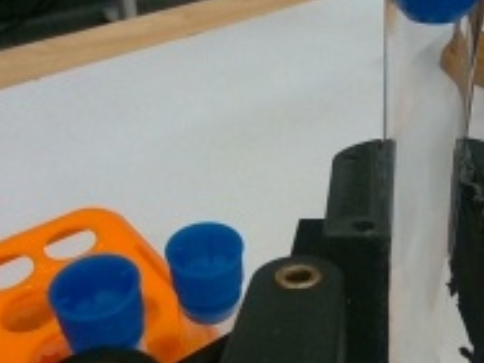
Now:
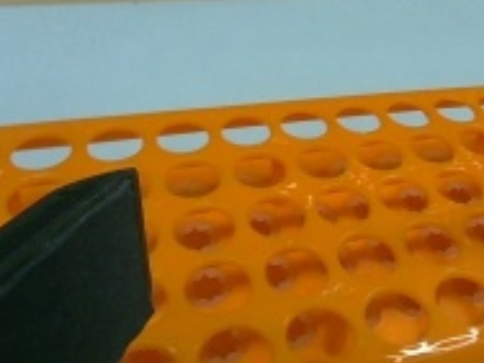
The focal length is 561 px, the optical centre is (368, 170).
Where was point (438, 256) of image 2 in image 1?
out of view
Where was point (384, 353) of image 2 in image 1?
out of view
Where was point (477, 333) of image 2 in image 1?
out of view
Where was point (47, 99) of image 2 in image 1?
out of view
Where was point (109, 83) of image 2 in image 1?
out of view
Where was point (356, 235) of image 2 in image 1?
out of view
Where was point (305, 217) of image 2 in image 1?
out of view
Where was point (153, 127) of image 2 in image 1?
out of view
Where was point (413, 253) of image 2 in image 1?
out of view
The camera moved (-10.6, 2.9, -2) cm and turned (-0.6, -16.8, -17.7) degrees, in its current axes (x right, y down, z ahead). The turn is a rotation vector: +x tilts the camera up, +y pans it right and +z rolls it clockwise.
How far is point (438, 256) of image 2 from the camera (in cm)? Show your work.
Same point in image 1: out of view, so can't triangulate
Depth ≈ 18.3 cm
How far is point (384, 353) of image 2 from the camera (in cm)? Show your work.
Same point in image 1: out of view, so can't triangulate
Depth ≈ 14.9 cm
